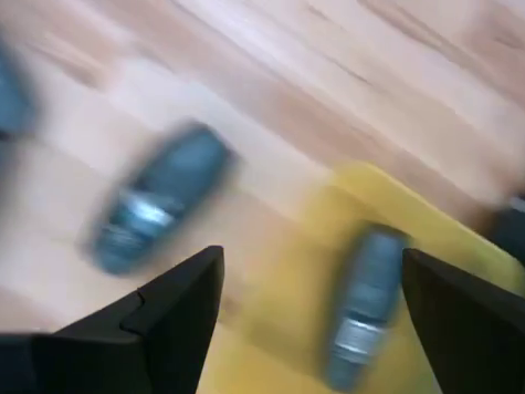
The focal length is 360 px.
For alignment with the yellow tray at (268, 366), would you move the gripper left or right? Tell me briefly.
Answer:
The answer is left.
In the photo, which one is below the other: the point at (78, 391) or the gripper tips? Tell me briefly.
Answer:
In the photo, the point at (78, 391) is below the gripper tips.
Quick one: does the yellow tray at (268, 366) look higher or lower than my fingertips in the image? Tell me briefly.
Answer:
In the image, the yellow tray at (268, 366) appears lower than the fingertips.
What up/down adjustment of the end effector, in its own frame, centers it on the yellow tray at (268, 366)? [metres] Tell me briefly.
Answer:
The gripper should go 0.139 m down.
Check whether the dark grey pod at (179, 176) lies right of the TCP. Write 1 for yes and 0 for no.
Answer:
0
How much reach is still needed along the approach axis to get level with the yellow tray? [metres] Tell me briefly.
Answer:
Something like 0.096 m.
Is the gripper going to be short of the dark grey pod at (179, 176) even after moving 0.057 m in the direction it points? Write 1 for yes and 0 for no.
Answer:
1
